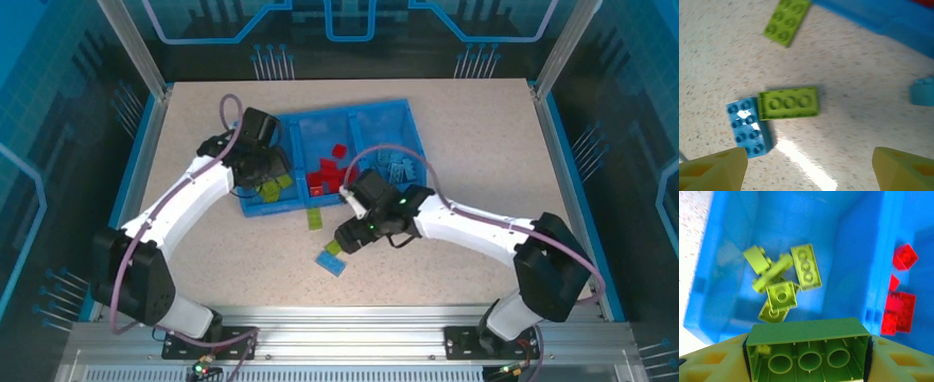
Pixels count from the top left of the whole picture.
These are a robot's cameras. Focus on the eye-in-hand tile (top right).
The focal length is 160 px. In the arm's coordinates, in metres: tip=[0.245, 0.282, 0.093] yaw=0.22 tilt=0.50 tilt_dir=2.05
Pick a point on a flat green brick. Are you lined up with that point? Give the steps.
Flat green brick: at (786, 20)
Where the gripper would land: (819, 129)
Gap right in the image ≈ -0.032 m
Gap up in the image ≈ 0.119 m
Image right, in the arm's axes = (cos(yaw), sin(yaw)) = (cos(0.22), sin(0.22)) = (0.976, 0.218)
Image up, in the arm's axes = (-sin(yaw), cos(yaw)) = (-0.218, 0.976)
Move = gap right × image right + gap up × image up = -0.032 × (0.976, 0.218) + 0.119 × (-0.218, 0.976) = (-0.057, 0.109) m
New position = tip + move = (0.245, 0.282) + (-0.057, 0.109) = (0.188, 0.391) m
Distance to move = √((-0.057)² + 0.109²) = 0.123 m
Lined up (within 0.02 m)? 0.123 ≥ 0.02, so no
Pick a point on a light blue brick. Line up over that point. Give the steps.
Light blue brick: at (748, 126)
Where the gripper would land: (819, 129)
Gap right in the image ≈ -0.074 m
Gap up in the image ≈ 0.005 m
Image right, in the arm's axes = (cos(yaw), sin(yaw)) = (cos(0.22), sin(0.22)) = (0.976, 0.218)
Image up, in the arm's axes = (-sin(yaw), cos(yaw)) = (-0.218, 0.976)
Move = gap right × image right + gap up × image up = -0.074 × (0.976, 0.218) + 0.005 × (-0.218, 0.976) = (-0.073, -0.011) m
New position = tip + move = (0.245, 0.282) + (-0.073, -0.011) = (0.172, 0.271) m
Distance to move = √((-0.073)² + (-0.011)²) = 0.074 m
Lined up already (within 0.02 m)? 0.074 ≥ 0.02, so no
